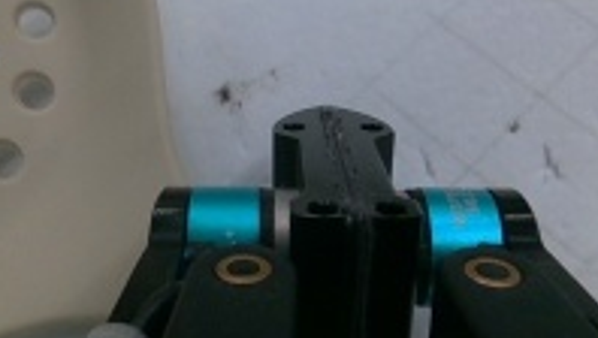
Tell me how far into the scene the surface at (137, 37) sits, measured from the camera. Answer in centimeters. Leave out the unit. 10.0
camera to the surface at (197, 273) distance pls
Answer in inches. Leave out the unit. 2.7
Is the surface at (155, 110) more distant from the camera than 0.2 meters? No.
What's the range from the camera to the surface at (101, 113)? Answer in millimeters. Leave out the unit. 101
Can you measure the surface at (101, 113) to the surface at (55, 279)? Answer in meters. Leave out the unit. 0.026
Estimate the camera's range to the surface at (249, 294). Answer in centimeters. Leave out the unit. 6.5
